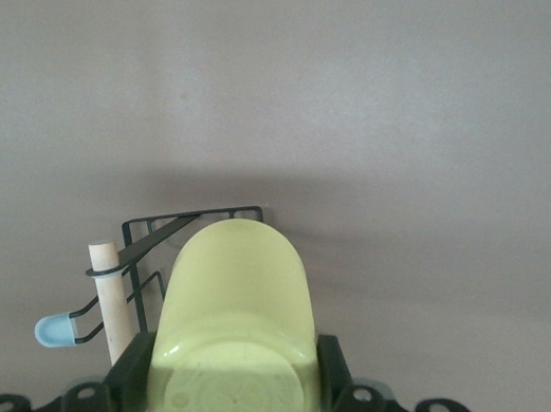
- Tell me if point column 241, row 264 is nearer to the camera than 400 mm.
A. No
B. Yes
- B. Yes
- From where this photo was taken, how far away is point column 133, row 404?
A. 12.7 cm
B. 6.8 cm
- A. 12.7 cm
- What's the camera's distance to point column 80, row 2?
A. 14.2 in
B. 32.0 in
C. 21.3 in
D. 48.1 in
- A. 14.2 in
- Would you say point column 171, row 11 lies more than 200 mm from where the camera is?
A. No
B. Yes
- B. Yes
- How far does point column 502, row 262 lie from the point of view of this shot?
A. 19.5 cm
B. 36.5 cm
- B. 36.5 cm
